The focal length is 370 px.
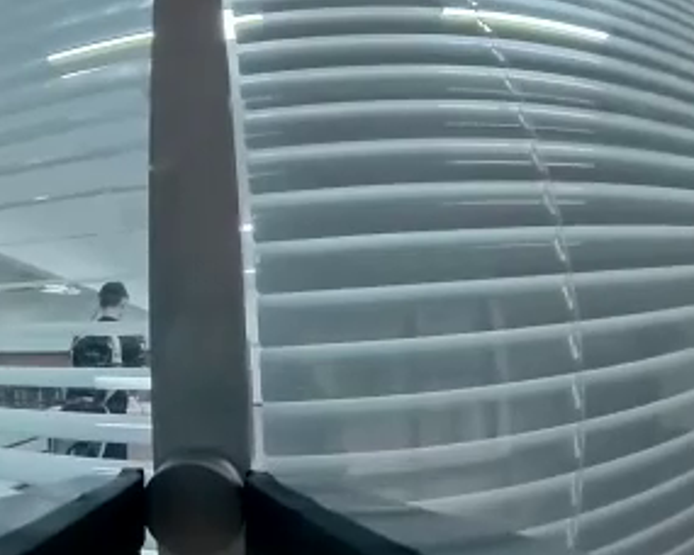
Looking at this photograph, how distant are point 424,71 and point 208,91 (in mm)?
97

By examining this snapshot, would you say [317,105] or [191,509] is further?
[317,105]

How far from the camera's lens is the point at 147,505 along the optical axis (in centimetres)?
9.0

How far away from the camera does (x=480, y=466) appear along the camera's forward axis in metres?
0.143

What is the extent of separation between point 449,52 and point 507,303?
0.379 ft

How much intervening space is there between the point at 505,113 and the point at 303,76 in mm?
93

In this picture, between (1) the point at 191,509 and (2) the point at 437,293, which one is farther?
(2) the point at 437,293

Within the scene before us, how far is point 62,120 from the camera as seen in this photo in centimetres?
14.1

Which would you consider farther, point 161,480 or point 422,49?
point 422,49

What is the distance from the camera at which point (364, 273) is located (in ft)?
0.457

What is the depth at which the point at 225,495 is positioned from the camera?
10.0 cm

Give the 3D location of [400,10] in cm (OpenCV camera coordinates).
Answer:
(3.6, -12.8, 17.0)

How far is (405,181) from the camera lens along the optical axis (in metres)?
0.149

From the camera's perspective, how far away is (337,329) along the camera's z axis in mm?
134

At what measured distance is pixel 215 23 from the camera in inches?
5.68

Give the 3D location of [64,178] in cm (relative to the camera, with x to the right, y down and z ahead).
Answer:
(-13.2, -5.2, 13.8)

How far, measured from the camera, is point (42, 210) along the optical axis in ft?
0.439

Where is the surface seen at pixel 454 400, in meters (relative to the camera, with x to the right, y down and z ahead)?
(0.042, 0.045, 0.142)

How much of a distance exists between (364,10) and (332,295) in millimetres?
138

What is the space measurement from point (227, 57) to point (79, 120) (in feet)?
0.275

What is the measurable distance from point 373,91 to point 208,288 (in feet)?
0.356
